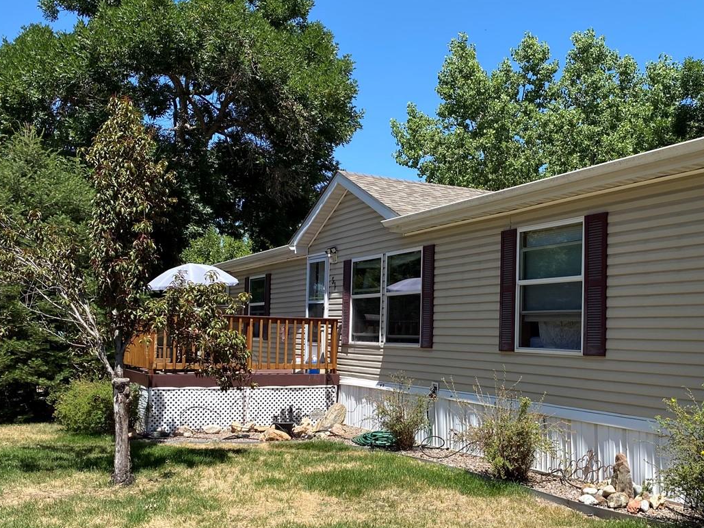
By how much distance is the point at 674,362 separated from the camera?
6154 mm

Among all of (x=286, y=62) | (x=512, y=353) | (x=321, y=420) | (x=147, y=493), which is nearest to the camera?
(x=147, y=493)

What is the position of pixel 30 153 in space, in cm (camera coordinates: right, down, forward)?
(-610, -206, 1423)

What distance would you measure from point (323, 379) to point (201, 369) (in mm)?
3793

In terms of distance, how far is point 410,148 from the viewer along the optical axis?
30.5 m

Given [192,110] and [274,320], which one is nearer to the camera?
[274,320]

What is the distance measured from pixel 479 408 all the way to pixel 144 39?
16363 mm

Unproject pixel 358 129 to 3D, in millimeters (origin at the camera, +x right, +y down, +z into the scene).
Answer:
(299, -4688, 24803)

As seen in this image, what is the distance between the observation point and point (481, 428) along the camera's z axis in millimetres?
7658

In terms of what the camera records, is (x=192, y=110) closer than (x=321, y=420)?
No

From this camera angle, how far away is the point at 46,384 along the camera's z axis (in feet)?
40.8

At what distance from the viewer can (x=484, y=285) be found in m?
9.00

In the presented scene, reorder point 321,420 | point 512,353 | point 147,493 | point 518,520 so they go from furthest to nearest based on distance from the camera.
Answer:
point 321,420, point 512,353, point 147,493, point 518,520

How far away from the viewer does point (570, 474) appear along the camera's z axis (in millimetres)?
7264

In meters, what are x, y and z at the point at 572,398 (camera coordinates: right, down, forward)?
(2.44, 1.49, 7.36)

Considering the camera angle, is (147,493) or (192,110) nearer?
(147,493)

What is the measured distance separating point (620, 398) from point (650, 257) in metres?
1.47

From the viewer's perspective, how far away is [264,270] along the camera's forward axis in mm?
16542

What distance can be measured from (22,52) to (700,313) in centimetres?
2149

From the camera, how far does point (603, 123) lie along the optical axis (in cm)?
2785

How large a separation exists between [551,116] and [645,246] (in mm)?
21986

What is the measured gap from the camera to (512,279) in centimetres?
835

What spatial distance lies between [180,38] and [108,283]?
50.0ft
